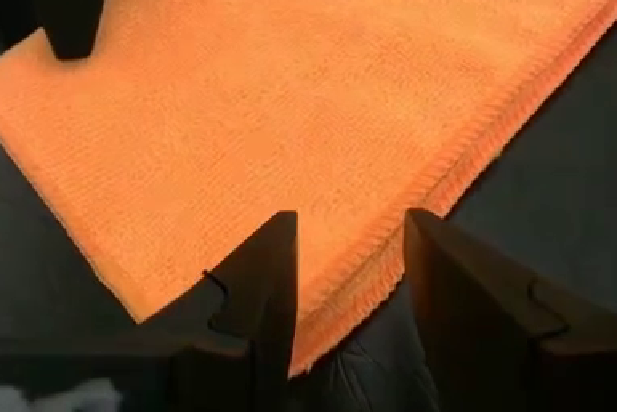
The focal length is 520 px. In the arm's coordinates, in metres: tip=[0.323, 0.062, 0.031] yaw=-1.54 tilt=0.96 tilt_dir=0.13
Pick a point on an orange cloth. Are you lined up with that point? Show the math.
Orange cloth: at (345, 37)
Spot straight below the gripper: (357, 286)
Gap right in the picture ~ 0.002 m
Gap up in the picture ~ 0.089 m
Picture right, in the arm's axes = (cos(yaw), sin(yaw)) = (cos(-1.54), sin(-1.54)) = (0.031, -1.000)
Picture up, in the arm's axes = (-sin(yaw), cos(yaw)) = (1.000, 0.031)
Move = gap right * picture right + gap up * picture up = 0.002 * (0.031, -1.000) + 0.089 * (1.000, 0.031) = (0.089, 0.001) m
Goal = tip + move = (0.323, 0.062) + (0.089, 0.001) = (0.412, 0.063) m
Length of the move = sqrt(0.089**2 + 0.001**2) = 0.089 m
Lined up (within 0.02 m)? 0.089 >= 0.02, so no
